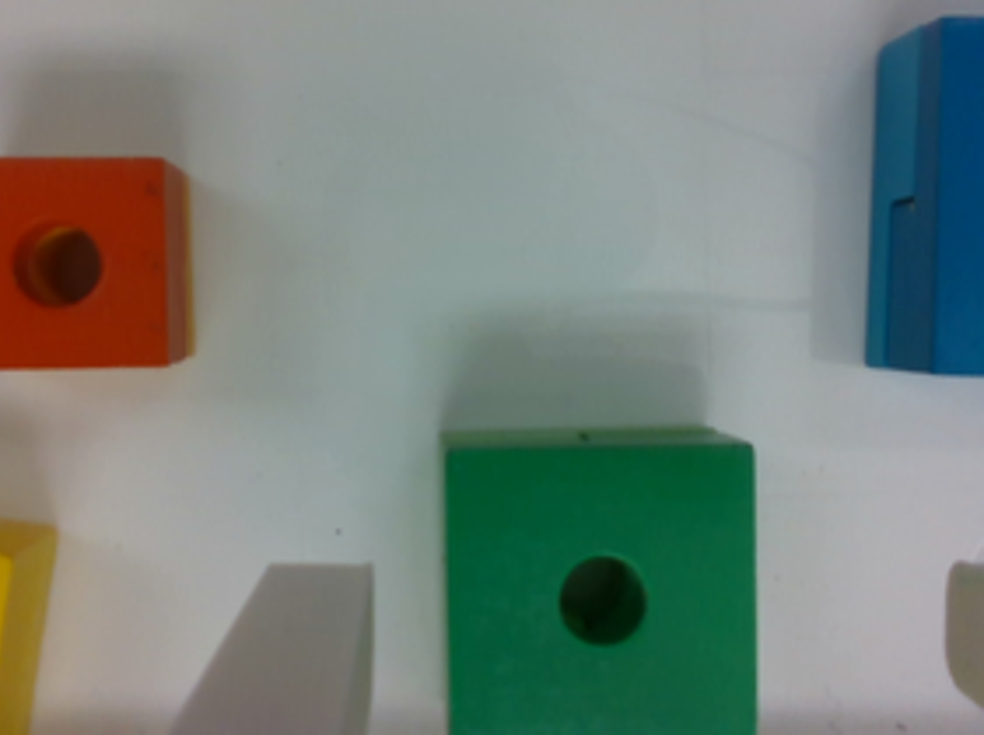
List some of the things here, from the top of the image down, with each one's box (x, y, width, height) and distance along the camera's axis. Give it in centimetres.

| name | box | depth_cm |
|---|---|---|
| blue block | [865, 18, 119, 356] | 21.6 |
| green block | [445, 430, 311, 305] | 23.4 |

